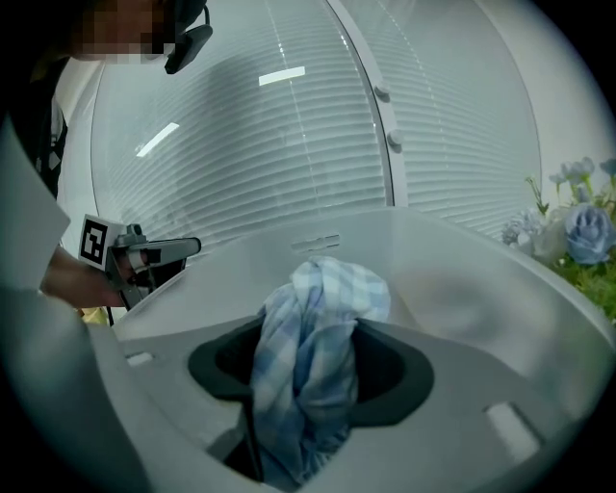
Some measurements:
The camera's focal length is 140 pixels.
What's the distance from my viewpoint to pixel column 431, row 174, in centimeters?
24.1
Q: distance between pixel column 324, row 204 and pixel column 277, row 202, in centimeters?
9.9
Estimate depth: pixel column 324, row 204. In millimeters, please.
294
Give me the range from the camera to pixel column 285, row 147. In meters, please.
0.257
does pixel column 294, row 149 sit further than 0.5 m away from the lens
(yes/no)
No
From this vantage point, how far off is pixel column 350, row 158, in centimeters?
25.7
